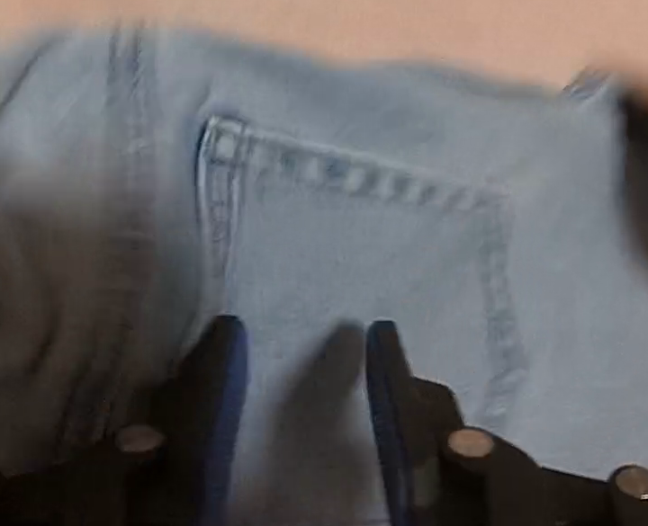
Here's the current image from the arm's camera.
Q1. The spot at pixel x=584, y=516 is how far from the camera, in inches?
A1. approx. 2.7 inches

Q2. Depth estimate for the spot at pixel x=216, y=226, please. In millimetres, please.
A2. approx. 137 millimetres

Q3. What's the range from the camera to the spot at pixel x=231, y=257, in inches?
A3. approx. 5.3 inches

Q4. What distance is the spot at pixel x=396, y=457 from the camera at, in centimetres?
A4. approx. 8.5 centimetres

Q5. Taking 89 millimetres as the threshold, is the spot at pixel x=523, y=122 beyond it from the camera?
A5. yep

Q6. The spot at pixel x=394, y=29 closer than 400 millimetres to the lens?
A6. yep

